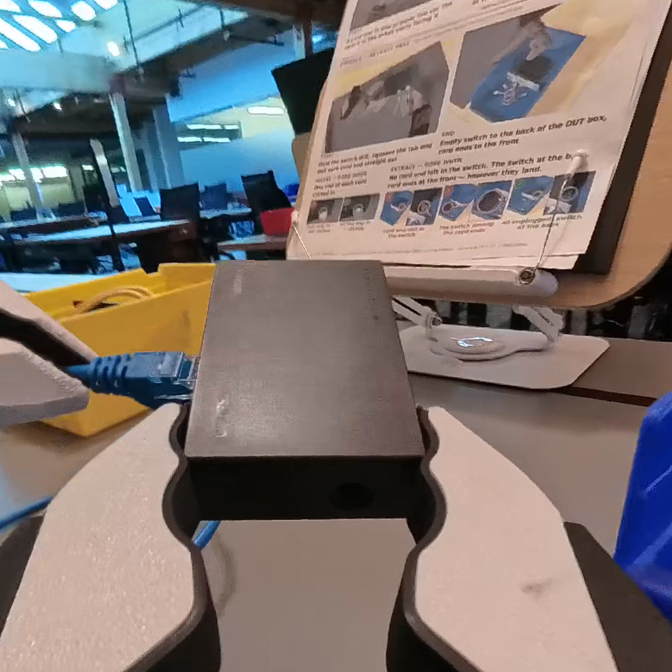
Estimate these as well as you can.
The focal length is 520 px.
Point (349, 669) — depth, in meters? 0.185m
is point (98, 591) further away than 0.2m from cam no
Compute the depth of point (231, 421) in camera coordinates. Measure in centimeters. 11.4cm
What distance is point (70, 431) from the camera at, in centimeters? 44.1cm
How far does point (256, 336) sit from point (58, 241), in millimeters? 3807mm
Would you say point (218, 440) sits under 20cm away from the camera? yes
